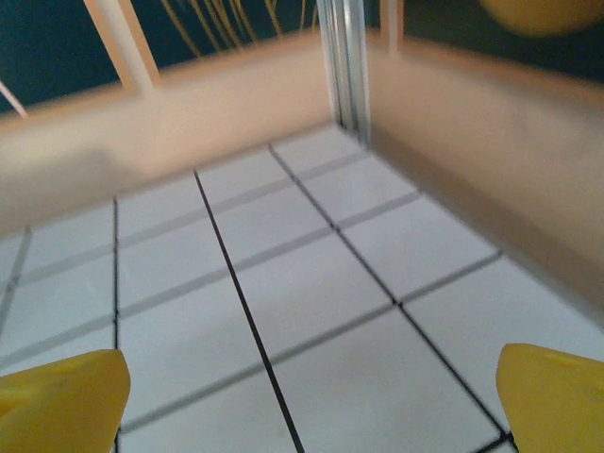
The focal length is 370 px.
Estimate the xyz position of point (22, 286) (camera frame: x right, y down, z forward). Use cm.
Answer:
(-26.7, 5.3, 35.2)

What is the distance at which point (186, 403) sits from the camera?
0.770ft

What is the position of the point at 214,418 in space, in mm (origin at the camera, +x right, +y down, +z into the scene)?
(-53, 114, 224)

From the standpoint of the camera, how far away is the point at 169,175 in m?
0.478

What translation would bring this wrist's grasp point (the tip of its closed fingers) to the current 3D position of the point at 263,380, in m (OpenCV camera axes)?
(-0.026, 0.062, 0.145)

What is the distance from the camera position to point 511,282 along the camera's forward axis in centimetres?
26.4

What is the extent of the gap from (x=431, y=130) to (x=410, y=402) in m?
0.288

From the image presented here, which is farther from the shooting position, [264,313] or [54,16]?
[54,16]

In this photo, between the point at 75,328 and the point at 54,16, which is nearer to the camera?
the point at 75,328

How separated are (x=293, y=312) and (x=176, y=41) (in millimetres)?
339

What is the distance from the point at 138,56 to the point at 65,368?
423mm

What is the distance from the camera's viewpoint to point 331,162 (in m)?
0.433

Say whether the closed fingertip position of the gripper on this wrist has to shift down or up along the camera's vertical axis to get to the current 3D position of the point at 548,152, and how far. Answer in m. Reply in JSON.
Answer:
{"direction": "up", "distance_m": 0.093}

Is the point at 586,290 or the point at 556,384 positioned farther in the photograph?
the point at 586,290

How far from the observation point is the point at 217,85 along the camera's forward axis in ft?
1.507

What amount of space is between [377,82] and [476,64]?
16.8 centimetres

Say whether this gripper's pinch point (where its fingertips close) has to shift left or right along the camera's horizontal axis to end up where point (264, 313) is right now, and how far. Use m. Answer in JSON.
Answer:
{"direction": "left", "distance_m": 0.030}

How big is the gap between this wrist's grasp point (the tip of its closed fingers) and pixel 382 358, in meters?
0.159

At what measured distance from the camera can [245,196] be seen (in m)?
0.406

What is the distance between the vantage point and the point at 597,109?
235 mm

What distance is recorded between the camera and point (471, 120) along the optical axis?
340 millimetres

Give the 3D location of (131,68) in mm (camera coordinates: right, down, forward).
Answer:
(-192, -183, 417)

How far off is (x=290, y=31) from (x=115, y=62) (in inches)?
8.17

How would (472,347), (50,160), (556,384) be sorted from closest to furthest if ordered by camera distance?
(556,384) < (472,347) < (50,160)

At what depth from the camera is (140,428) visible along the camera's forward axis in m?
0.227

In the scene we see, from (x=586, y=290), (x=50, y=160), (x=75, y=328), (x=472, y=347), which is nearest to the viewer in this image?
(x=472, y=347)

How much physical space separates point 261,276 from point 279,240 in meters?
0.046
